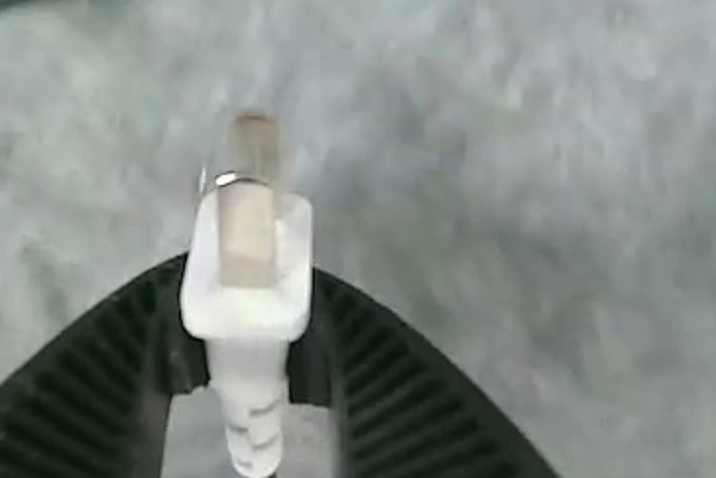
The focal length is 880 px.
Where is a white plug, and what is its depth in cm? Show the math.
Position in the image: (246, 270)
Endpoints: (181, 295), (309, 301)
Size in the image = √((309 − 181)² + (301 − 295)²) = 128 px
Physical size ≈ 1.6 cm
Depth = focal length × physical size ÷ size in the image = 880 × 1.6 ÷ 128 = 11.0 cm
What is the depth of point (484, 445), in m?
0.09
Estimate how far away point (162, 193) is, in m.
0.15
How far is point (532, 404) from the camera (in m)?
0.16
